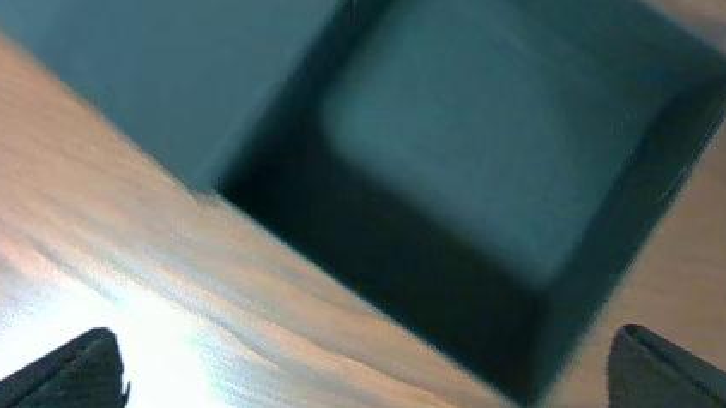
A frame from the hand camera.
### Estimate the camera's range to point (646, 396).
Approximately 8.2 centimetres

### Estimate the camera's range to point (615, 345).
Approximately 9.3 centimetres

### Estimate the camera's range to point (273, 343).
Approximately 33.2 centimetres

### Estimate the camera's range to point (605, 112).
Approximately 33.6 centimetres

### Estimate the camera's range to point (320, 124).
Approximately 33.7 centimetres

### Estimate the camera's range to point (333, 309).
Approximately 33.3 centimetres

